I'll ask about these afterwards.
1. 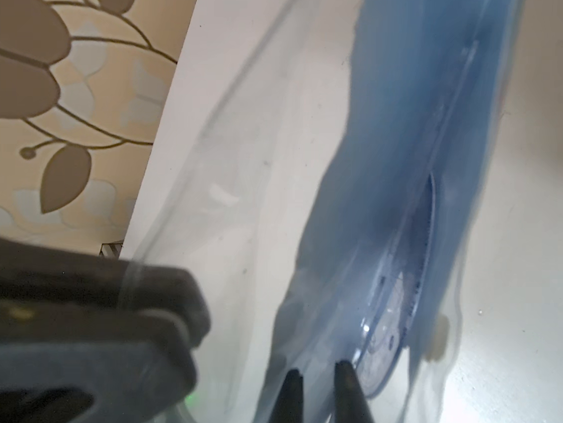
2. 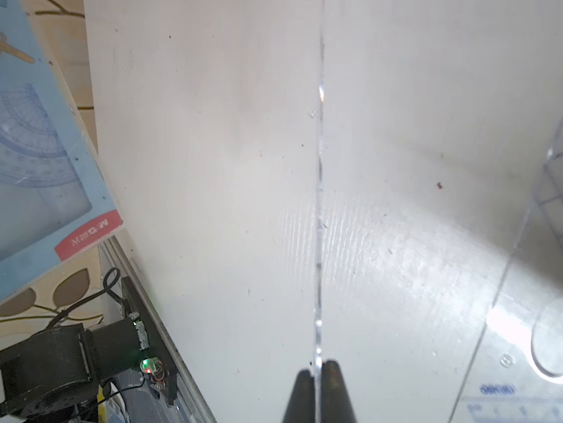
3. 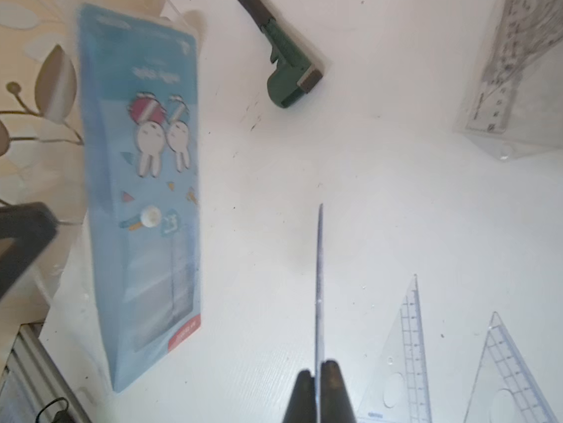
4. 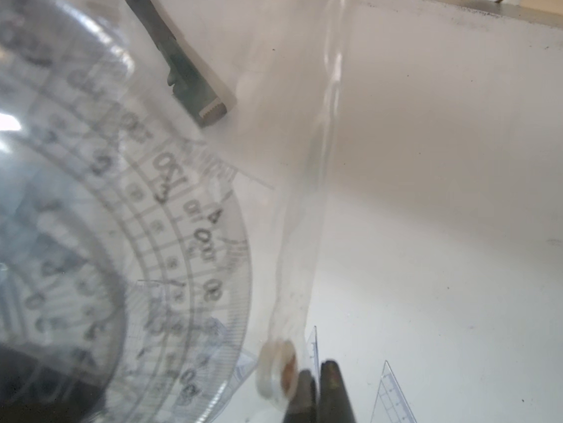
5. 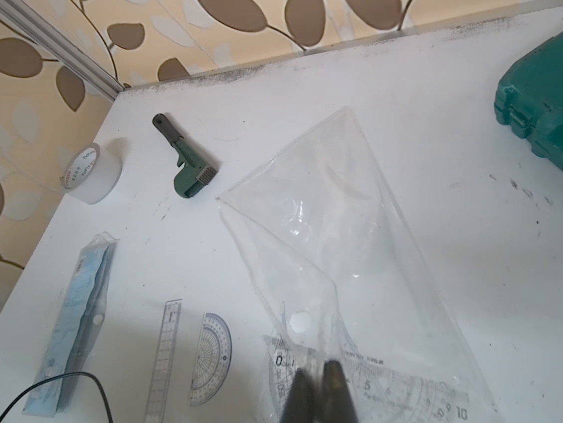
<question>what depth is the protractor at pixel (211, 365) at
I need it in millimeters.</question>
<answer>Approx. 387 mm</answer>
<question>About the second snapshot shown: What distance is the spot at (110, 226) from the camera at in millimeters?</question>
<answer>Approx. 212 mm</answer>
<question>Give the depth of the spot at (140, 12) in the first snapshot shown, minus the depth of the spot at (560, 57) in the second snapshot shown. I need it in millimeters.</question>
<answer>417 mm</answer>
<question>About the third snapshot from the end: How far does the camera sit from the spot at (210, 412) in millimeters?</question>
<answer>Approx. 378 mm</answer>
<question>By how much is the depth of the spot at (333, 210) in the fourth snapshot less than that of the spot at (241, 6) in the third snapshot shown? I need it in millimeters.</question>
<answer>164 mm</answer>
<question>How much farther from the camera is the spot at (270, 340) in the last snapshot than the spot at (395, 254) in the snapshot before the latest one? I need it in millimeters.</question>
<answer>70 mm</answer>
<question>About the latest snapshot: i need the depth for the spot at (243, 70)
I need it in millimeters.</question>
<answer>Approx. 580 mm</answer>
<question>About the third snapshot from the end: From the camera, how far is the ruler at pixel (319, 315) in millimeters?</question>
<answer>Approx. 322 mm</answer>
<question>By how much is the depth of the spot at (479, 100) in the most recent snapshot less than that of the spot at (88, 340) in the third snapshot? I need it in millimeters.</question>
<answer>198 mm</answer>
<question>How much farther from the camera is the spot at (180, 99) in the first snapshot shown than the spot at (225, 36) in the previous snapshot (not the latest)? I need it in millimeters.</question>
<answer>81 mm</answer>
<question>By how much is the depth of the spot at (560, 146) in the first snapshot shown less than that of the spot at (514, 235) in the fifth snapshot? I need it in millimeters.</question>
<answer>115 mm</answer>
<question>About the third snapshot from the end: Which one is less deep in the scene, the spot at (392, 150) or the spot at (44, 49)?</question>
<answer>The spot at (392, 150)</answer>
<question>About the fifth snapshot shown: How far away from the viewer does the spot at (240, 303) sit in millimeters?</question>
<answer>Approx. 399 mm</answer>
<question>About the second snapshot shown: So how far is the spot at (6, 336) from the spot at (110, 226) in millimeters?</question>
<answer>Approx. 726 mm</answer>
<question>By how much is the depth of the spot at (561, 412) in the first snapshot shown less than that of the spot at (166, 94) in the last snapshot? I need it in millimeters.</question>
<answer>522 mm</answer>
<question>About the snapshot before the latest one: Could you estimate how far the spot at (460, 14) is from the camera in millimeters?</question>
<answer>Approx. 348 mm</answer>
